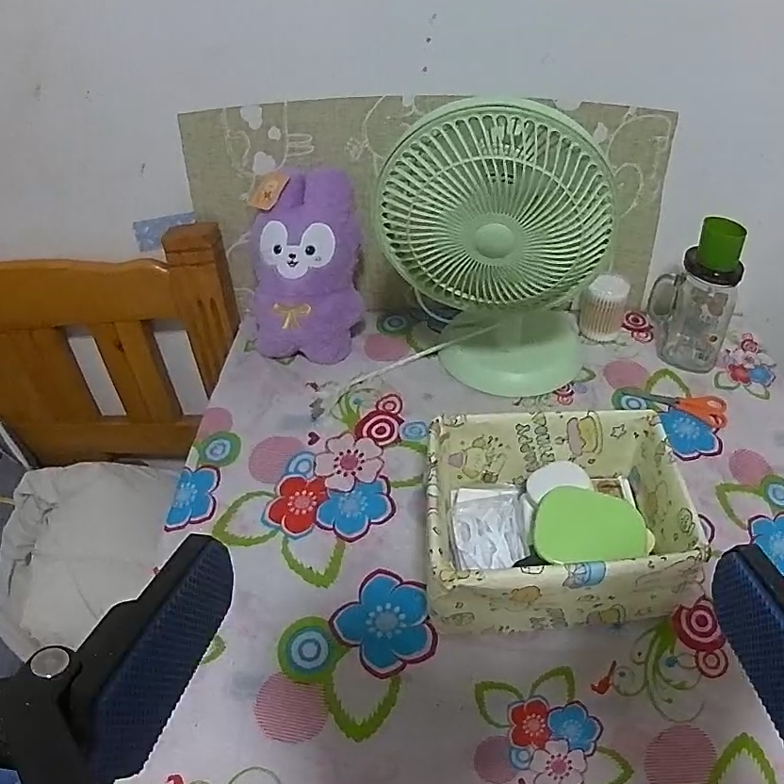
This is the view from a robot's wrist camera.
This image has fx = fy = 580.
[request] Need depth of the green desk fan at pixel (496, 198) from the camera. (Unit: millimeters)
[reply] 450 millimeters
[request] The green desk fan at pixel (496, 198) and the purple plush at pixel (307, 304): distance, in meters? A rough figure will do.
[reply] 0.28 meters
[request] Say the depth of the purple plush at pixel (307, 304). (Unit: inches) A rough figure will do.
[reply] 25 inches
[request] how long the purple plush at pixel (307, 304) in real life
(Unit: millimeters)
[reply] 222 millimeters
